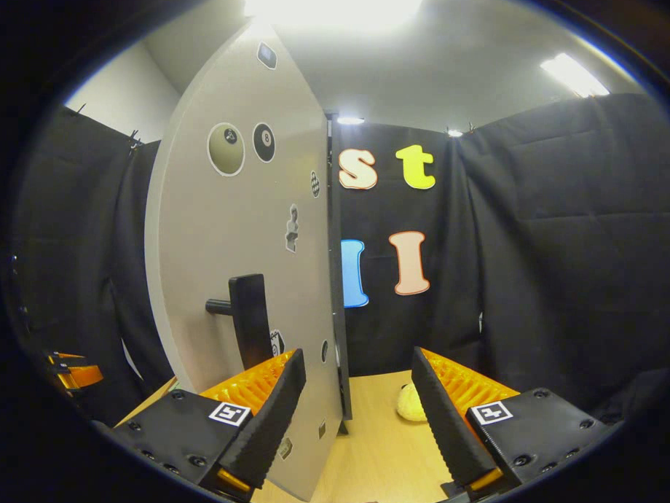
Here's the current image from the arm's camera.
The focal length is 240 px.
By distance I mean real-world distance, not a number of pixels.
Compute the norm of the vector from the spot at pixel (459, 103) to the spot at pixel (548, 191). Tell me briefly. 79.9 centimetres
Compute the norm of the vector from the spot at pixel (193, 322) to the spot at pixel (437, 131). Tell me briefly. 136.8 centimetres
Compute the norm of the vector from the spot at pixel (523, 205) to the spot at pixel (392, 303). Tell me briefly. 72.1 centimetres
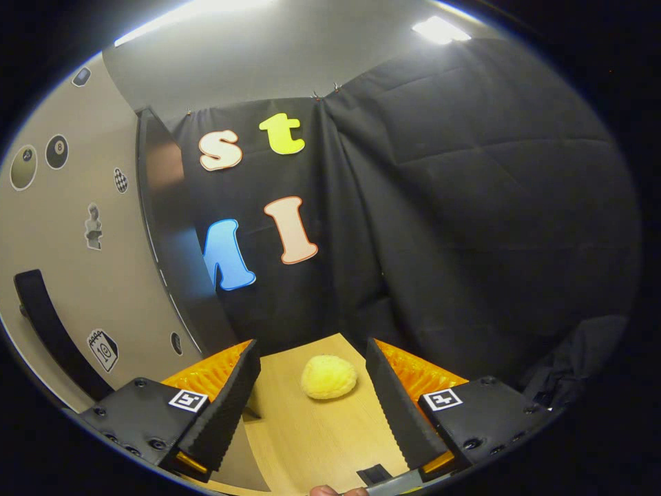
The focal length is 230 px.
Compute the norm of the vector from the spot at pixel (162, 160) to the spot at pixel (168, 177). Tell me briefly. 5.5 centimetres
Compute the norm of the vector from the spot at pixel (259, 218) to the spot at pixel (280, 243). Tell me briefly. 14.2 centimetres
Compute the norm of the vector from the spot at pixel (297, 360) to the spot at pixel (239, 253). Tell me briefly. 53.2 centimetres
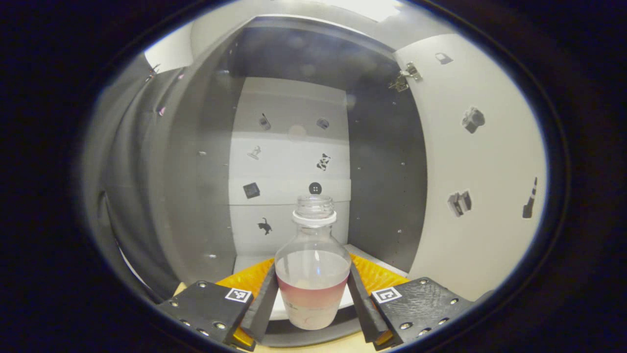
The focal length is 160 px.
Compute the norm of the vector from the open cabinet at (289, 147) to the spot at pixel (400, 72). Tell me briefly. 39.4 centimetres
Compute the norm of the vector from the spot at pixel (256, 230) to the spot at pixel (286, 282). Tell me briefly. 34.1 centimetres
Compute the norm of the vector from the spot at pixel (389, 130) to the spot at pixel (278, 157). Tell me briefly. 30.8 centimetres
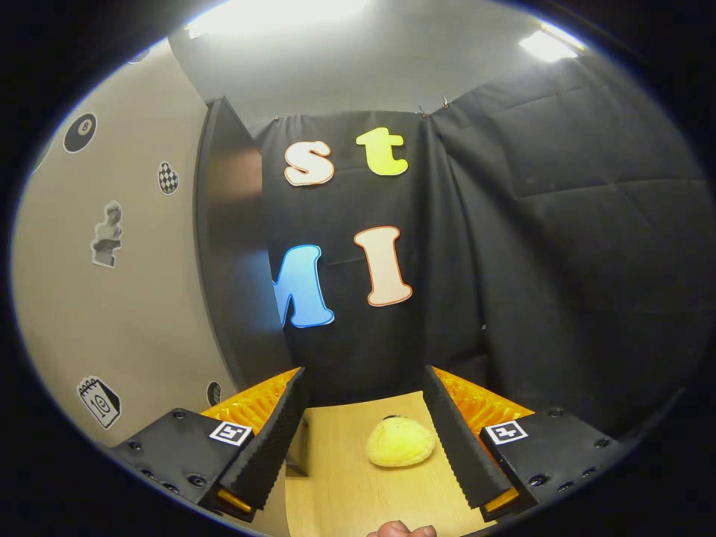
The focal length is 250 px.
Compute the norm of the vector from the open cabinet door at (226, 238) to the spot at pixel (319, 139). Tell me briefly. 71.2 centimetres
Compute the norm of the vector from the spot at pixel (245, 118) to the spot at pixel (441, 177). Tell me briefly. 89.1 centimetres
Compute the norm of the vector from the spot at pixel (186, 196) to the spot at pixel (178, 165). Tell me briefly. 5.1 centimetres
